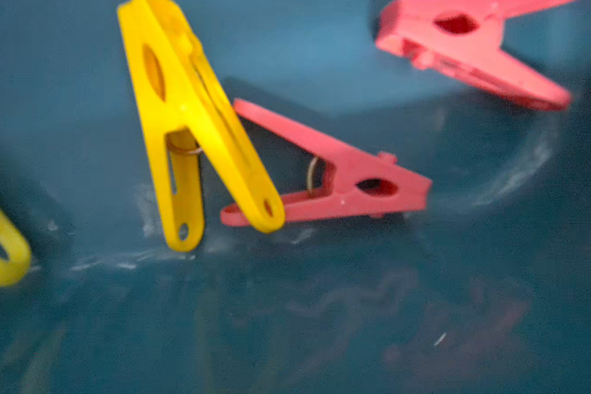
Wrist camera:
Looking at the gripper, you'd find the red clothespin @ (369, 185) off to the right in this shot.
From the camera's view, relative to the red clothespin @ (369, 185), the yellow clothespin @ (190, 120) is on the left.
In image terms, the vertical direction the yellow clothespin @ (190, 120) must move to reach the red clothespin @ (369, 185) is down.
